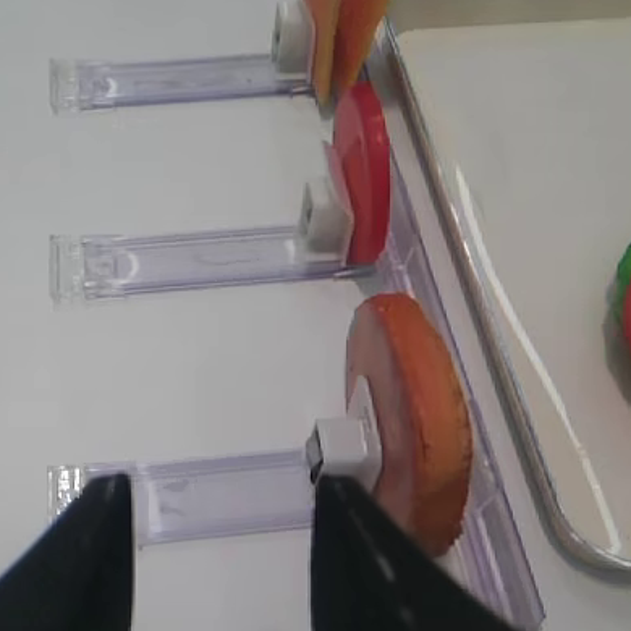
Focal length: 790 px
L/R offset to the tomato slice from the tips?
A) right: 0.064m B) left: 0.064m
A)
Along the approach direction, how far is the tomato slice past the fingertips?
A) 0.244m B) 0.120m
A)
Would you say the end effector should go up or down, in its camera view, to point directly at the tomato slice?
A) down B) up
B)
